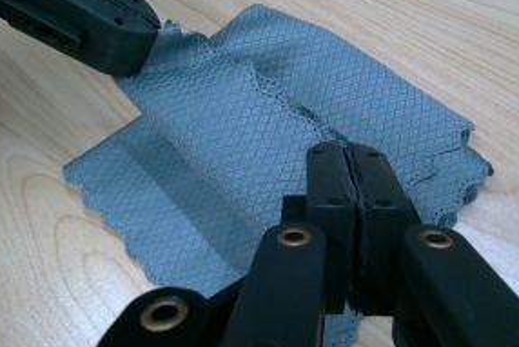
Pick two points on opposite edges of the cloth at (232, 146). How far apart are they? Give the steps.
Real size ≈ 13.6 cm
Edge pixels: (83, 190), (419, 92)
Apparent size = √((419 − 83)² + (190 − 92)²) = 350 px
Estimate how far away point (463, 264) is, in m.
0.063
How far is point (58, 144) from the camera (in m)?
0.175
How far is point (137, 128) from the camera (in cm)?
16.9
